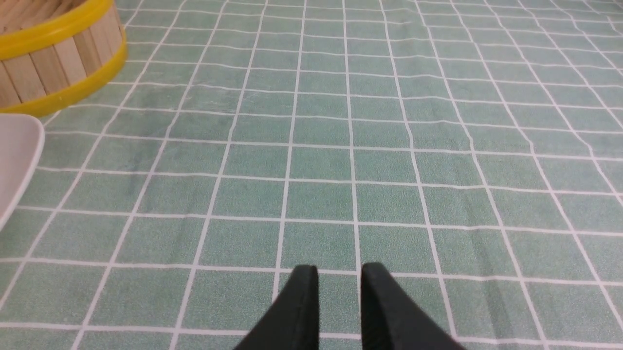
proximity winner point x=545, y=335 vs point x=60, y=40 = point x=545, y=335
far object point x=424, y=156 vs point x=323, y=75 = point x=323, y=75
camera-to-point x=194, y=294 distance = 24.5 cm
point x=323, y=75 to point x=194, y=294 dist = 25.7 cm
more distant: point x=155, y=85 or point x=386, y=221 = point x=155, y=85
